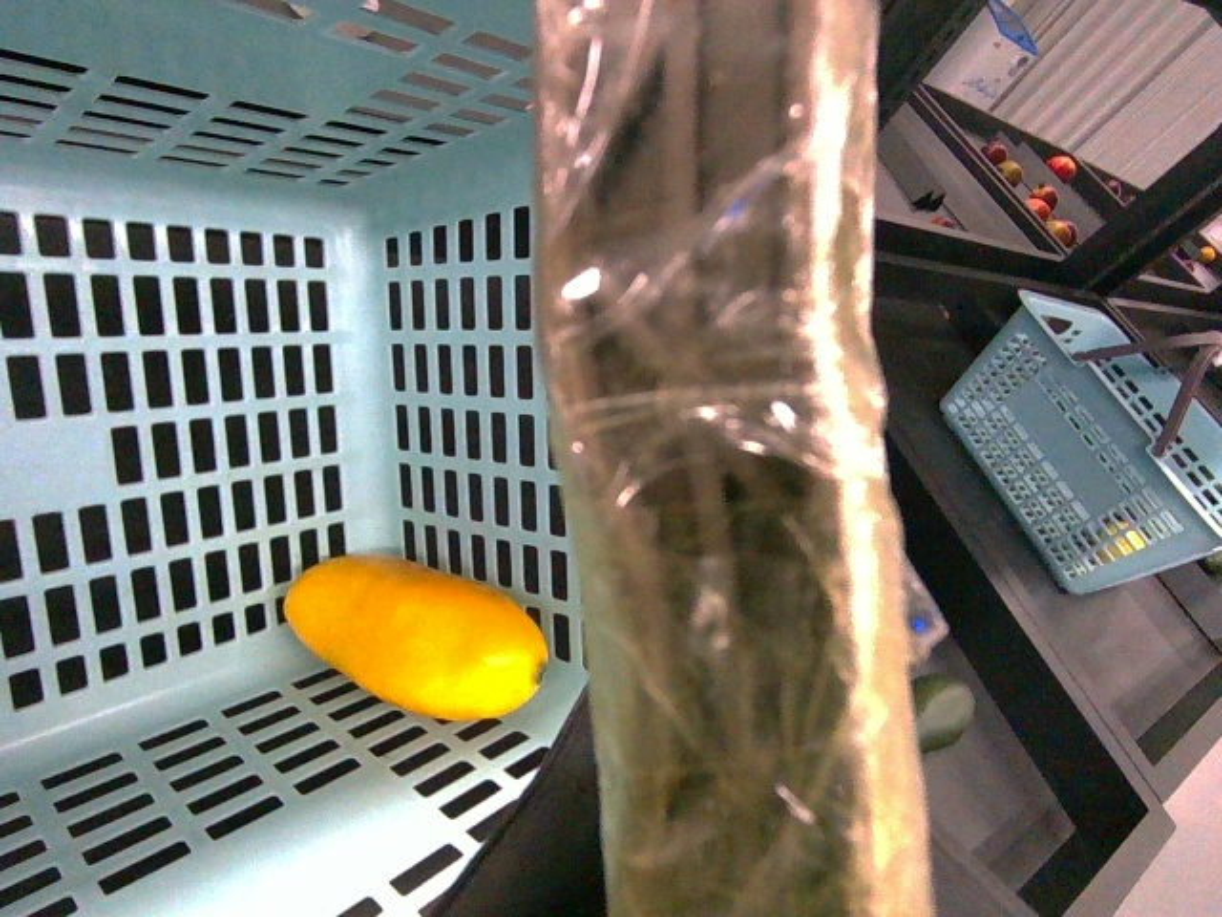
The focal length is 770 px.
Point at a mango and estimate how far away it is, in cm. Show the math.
Pixel: (415, 637)
Opposite edges: (391, 704), (436, 570)
Apparent span = √((436 − 391)² + (704 − 570)²) = 141 px
Physical span ≈ 5.3 cm
Depth = focal length × physical span ÷ apparent span = 770 × 5.3 ÷ 141 = 28.9 cm
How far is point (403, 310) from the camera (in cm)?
32.1
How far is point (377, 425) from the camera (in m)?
0.34
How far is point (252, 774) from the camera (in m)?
0.26
